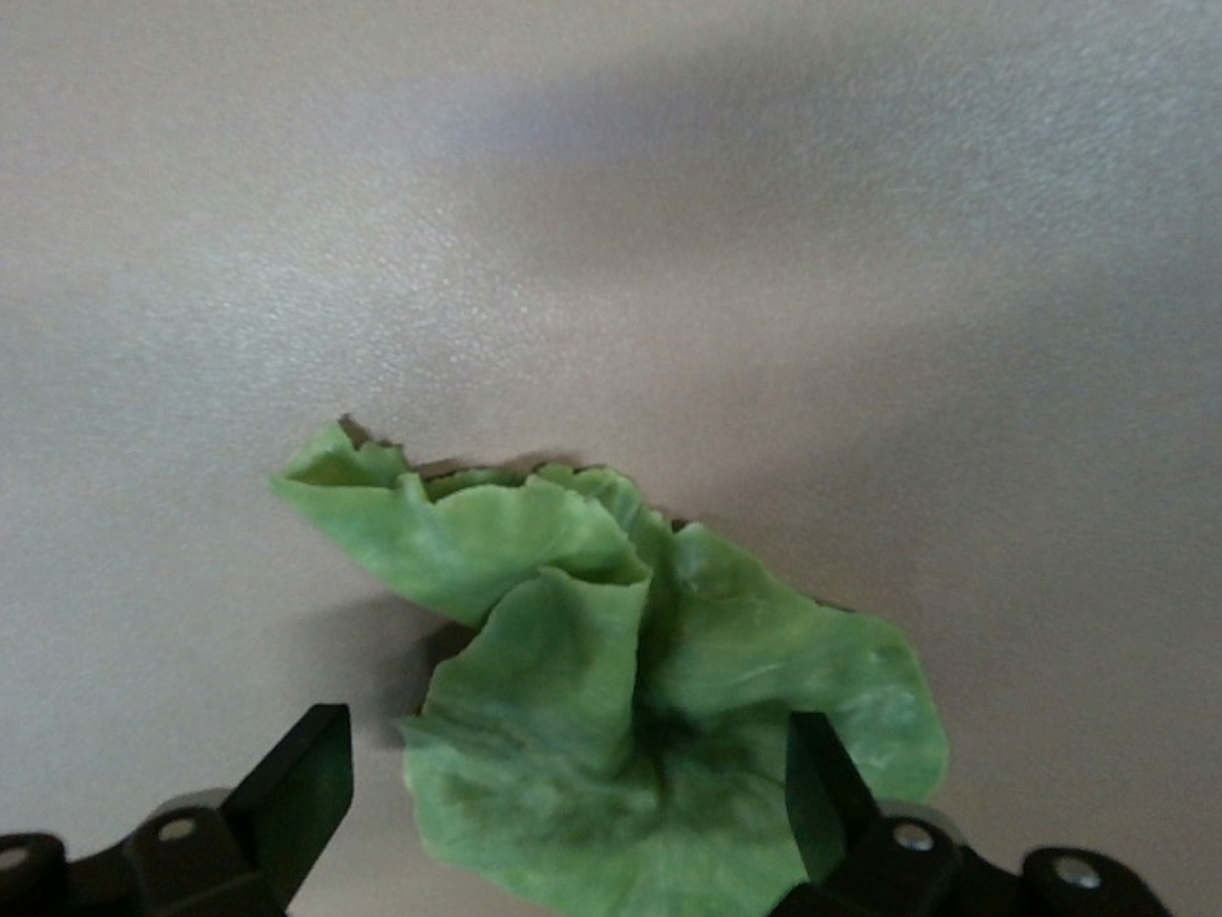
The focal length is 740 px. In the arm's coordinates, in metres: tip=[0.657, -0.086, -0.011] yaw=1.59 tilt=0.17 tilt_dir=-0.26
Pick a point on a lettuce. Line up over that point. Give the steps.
Lettuce: pixel (611, 698)
Where the gripper would land: (570, 746)
Offset right in the picture ≈ 0.011 m
Offset up in the picture ≈ 0.025 m
Picture right, in the arm's axes = (cos(yaw), sin(yaw)) = (cos(1.59), sin(1.59)) = (-0.019, 1.000)
Picture up, in the arm's axes = (-sin(yaw), cos(yaw)) = (-1.000, -0.019)
Move = offset right × picture right + offset up × picture up = 0.011 × (-0.019, 1.000) + 0.025 × (-1.000, -0.019) = (-0.025, 0.011) m
New position = tip + move = (0.657, -0.086) + (-0.025, 0.011) = (0.632, -0.075) m
Length of the move = √((-0.025)² + 0.011²) = 0.027 m
Lined up before moving (within 0.02 m)? 0.027 ≥ 0.02, so no
